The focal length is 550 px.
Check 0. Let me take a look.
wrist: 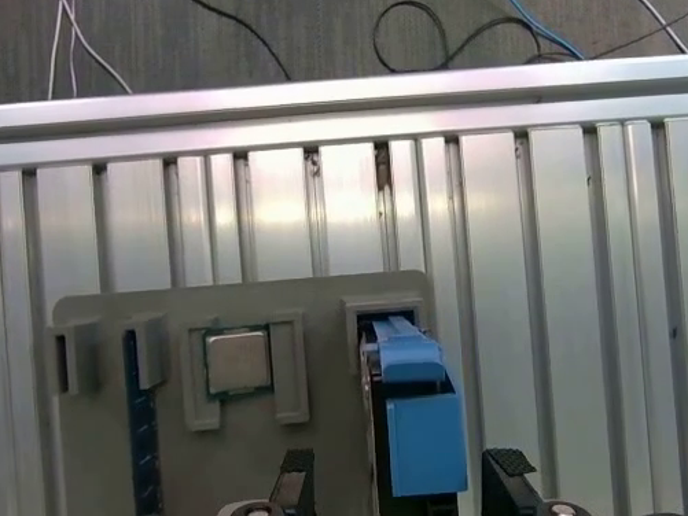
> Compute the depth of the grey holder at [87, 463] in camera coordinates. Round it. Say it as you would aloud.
Thirty centimetres
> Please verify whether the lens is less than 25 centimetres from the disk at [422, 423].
Yep
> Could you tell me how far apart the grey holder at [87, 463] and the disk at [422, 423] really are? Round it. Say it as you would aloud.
Twenty-three centimetres
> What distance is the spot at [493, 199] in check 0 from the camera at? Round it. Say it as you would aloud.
Thirty-one centimetres
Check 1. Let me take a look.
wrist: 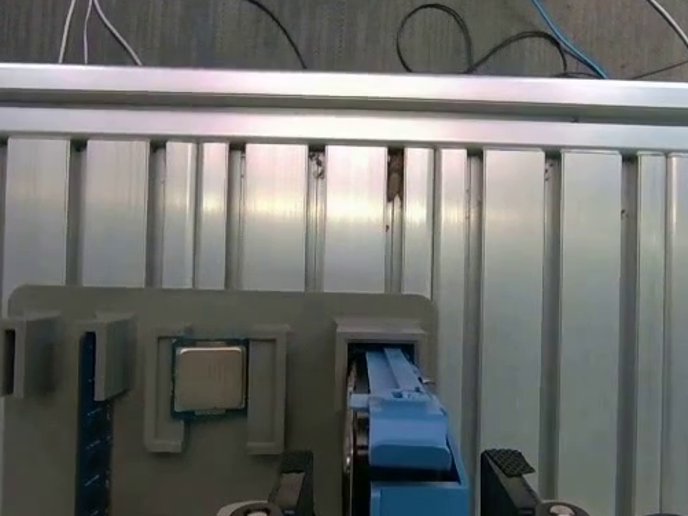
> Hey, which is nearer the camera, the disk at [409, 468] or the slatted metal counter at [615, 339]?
The disk
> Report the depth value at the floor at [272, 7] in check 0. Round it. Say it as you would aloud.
One hundred eighteen centimetres
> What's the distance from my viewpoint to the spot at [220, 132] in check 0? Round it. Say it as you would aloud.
Thirty-one centimetres
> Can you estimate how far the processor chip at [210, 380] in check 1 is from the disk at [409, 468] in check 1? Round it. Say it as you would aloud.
Sixteen centimetres
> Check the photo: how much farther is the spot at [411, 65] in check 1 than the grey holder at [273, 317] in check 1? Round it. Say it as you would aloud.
Eighty-seven centimetres
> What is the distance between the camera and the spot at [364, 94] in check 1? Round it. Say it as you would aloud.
Twenty-seven centimetres
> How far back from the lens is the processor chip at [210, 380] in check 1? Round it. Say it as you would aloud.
Twenty-six centimetres
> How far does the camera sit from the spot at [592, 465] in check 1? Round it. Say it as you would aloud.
Twenty-seven centimetres
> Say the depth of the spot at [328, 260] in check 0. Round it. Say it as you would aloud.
Thirty-one centimetres
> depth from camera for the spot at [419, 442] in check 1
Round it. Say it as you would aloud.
Twelve centimetres
